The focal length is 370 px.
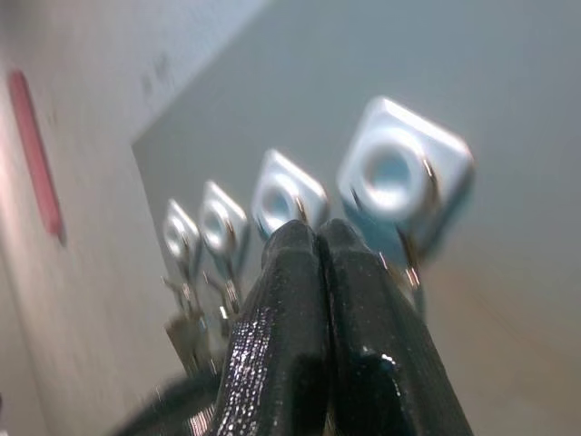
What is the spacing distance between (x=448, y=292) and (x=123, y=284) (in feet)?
1.300

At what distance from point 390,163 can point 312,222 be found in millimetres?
50

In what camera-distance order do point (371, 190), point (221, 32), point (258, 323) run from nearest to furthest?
point (258, 323)
point (371, 190)
point (221, 32)

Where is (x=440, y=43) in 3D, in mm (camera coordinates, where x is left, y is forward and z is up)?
(-46, 110, 51)

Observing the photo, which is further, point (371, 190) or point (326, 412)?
point (371, 190)

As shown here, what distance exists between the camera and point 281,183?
16.6 centimetres

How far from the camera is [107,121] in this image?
0.352 m

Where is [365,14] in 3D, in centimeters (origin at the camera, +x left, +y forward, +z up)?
(-2.6, 12.7, 6.9)

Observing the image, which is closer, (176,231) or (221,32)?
(221,32)

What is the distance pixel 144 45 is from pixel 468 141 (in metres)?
0.244

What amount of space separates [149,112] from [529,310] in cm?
26.9

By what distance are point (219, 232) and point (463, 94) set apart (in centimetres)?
14.9

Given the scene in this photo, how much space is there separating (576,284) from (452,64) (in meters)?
0.071

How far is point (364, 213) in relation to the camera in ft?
0.471

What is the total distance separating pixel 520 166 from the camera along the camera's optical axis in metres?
0.103

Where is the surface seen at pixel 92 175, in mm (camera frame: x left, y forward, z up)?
(233, 430, 44)

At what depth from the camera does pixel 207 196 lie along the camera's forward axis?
0.740 ft

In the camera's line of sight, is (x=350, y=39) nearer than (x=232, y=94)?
Yes

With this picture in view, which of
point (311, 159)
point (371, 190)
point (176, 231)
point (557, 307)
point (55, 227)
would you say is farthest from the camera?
point (55, 227)

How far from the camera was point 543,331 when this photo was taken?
10.7 centimetres

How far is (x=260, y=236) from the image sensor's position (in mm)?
202

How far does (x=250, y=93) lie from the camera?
0.609ft

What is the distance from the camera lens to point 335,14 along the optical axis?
0.137m
